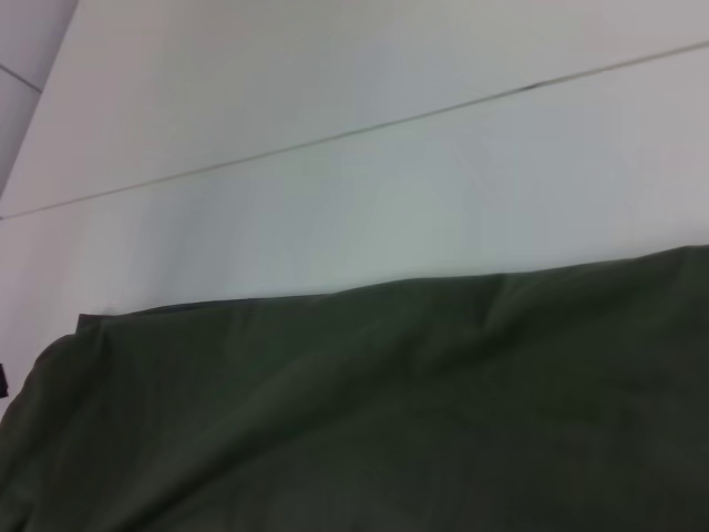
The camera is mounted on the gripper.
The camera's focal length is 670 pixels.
Identify whichever of pixel x=219, y=420 and pixel x=288, y=63 lies farther from the camera.
Answer:
pixel x=288, y=63
camera to pixel x=556, y=49 distance pls
Give it in inches. A rough figure will do. Number only.
Answer:
16
What's the z-distance of pixel x=277, y=262 from the camera? Give it in inches. A rough figure will do. Number only.
Answer:
19
camera to pixel x=249, y=446 distance pls
Give it in inches. A rough figure will do. Number only.
Answer:
16
Camera-wise, pixel x=18, y=311 or pixel x=305, y=162, which is closer?
Answer:
pixel x=305, y=162
Length of the straight line joining pixel x=556, y=49 and pixel x=18, y=311? Give it in inches. A rough figure will do. Number only.
Answer:
24
